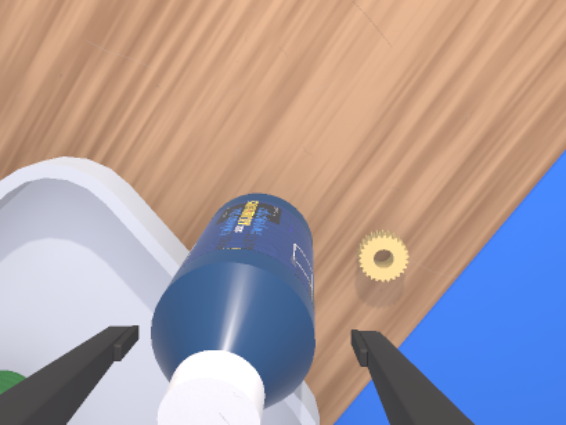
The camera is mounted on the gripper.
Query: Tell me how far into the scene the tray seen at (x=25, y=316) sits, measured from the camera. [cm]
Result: Roughly 29.1 centimeters
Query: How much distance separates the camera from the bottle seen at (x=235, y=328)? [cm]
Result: Roughly 15.6 centimeters
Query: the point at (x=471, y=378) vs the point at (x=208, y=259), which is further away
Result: The point at (x=471, y=378)
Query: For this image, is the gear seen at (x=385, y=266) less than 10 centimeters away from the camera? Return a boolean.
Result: False
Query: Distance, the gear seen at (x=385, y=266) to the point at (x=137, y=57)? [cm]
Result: Roughly 17.7 centimeters
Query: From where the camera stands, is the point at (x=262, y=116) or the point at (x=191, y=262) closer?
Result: The point at (x=191, y=262)
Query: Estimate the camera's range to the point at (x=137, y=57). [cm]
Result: Roughly 24.3 centimeters
